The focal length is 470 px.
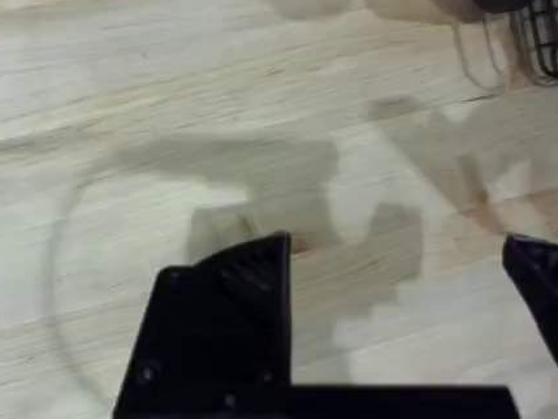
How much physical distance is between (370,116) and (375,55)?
0.051m

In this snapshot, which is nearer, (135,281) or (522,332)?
(135,281)

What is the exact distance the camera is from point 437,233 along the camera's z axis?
404 mm

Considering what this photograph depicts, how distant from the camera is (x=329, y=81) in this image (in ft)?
1.291

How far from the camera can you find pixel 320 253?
1.283ft

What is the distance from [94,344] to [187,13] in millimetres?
269

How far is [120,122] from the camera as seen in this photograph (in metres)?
0.372

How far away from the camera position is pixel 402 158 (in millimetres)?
401

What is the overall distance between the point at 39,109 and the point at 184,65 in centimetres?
11.4

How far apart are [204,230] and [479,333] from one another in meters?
0.254

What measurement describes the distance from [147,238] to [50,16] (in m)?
0.184

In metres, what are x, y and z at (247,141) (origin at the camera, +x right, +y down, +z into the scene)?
(-0.025, -0.055, 0.384)

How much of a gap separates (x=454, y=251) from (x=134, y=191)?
0.271m

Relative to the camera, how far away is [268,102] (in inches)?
15.23

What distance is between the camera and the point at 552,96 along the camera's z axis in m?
0.418

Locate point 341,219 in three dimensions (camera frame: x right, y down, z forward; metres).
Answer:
(0.052, 0.008, 0.394)

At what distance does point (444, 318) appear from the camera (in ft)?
1.327

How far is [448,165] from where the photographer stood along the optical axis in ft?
1.331

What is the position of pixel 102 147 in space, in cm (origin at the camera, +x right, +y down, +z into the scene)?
(-13.6, -4.7, 37.0)

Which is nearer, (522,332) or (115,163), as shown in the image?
(115,163)

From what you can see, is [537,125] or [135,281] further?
[537,125]
